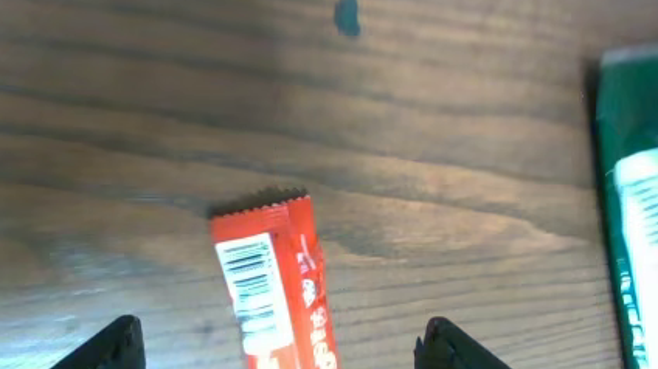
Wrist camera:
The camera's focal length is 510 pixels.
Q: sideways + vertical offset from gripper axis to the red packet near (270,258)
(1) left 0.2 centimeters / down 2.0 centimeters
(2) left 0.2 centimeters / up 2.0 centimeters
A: (1)
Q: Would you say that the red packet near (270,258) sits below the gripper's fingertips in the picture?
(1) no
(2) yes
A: (1)
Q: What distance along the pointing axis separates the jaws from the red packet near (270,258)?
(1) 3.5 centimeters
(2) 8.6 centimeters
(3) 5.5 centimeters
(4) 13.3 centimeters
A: (3)
